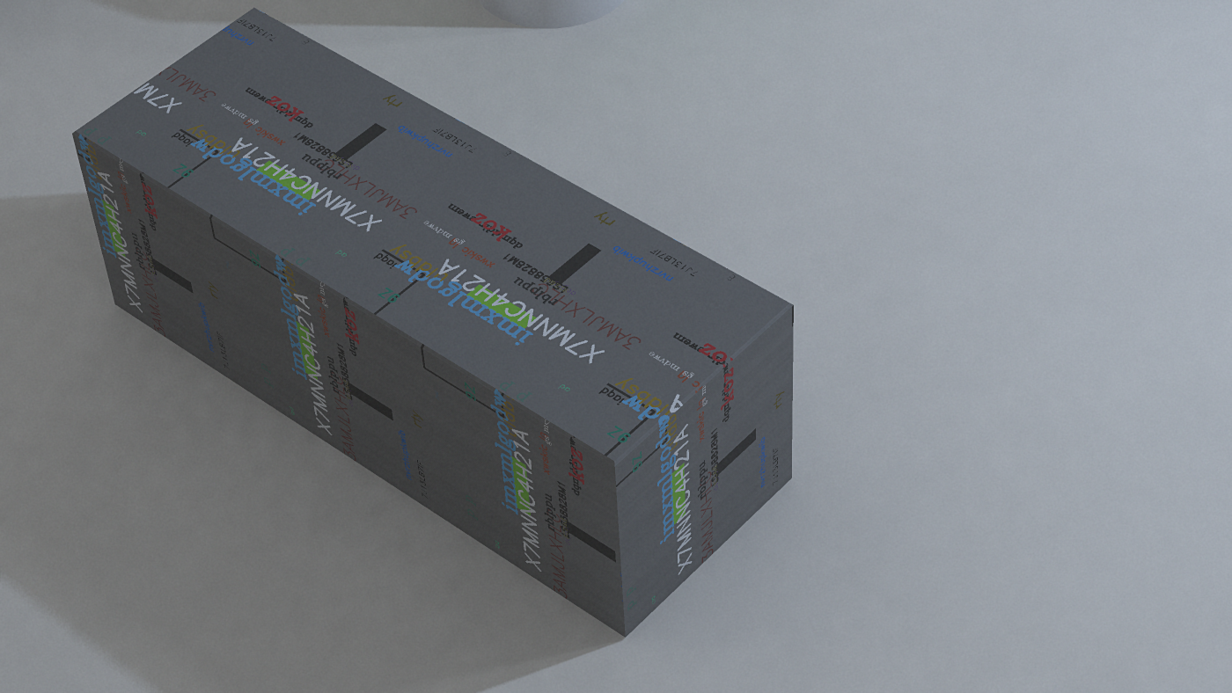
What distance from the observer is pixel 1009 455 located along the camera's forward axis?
756 millimetres

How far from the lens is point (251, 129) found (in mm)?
759

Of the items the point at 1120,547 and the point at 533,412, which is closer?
the point at 533,412

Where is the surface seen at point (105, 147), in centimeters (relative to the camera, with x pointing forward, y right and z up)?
(75.7, -14.8, 5.8)

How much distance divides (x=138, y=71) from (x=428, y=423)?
0.777 feet

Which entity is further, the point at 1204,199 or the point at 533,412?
the point at 1204,199

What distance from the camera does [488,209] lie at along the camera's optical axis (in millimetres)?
731

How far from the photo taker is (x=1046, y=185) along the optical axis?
83.5 cm

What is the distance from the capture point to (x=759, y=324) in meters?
0.696

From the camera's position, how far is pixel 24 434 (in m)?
0.777

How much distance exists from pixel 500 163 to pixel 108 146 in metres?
0.115

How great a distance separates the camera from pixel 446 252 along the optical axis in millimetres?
720

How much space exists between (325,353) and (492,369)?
0.069 meters

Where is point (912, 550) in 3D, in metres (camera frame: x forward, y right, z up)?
(0.732, 0.083, -0.057)

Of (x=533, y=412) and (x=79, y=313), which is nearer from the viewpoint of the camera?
(x=533, y=412)

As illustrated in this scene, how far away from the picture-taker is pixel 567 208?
73.0 centimetres

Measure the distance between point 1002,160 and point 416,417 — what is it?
0.760ft
